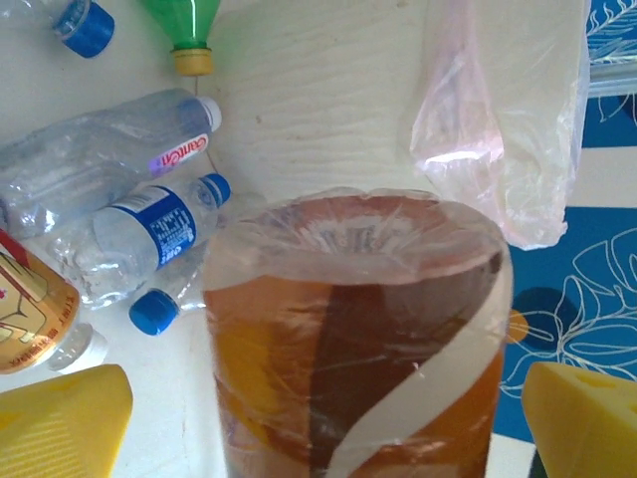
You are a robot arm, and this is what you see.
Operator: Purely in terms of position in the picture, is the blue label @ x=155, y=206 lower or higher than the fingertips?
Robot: The blue label @ x=155, y=206 is higher in the picture.
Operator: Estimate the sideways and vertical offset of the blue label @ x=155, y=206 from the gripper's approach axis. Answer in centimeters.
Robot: Go 11.7 cm left and 2.6 cm down.
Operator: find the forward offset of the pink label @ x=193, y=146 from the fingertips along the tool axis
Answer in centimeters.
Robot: 22.8 cm from the fingertips.
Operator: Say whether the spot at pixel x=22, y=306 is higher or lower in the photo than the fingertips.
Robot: In the photo, the spot at pixel x=22, y=306 appears higher than the fingertips.
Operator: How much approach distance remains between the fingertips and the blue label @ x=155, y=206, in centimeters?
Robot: About 18.4 cm along the axis.
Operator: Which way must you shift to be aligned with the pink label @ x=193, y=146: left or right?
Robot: Easy: left.
